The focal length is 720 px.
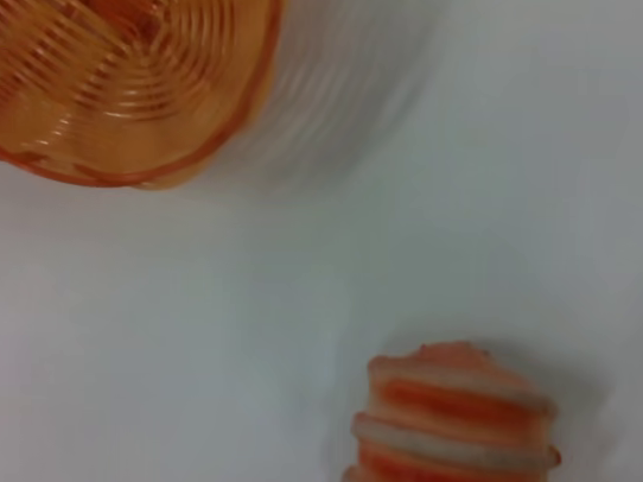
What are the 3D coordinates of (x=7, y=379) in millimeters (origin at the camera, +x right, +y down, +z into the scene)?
(-111, 49, 256)

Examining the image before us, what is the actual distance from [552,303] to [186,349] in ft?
0.39

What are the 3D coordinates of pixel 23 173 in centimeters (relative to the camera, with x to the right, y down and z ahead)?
(-10.8, -2.4, 26.2)

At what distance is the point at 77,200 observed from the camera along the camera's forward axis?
10.07 inches

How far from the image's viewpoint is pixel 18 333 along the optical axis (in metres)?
0.26

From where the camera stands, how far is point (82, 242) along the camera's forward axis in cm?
25.4

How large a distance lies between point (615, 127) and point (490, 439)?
103 mm

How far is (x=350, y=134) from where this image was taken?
238mm

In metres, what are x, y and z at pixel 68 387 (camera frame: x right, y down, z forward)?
(-0.088, 0.051, 0.251)

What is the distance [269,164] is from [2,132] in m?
0.08

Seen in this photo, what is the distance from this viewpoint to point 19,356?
255 mm

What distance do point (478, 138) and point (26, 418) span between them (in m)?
0.18

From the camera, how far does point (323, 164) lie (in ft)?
0.78

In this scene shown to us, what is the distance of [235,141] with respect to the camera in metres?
0.25

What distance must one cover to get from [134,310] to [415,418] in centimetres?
10.8

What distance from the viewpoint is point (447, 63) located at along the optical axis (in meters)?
0.23

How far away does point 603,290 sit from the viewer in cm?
21.9

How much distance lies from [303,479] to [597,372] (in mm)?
98
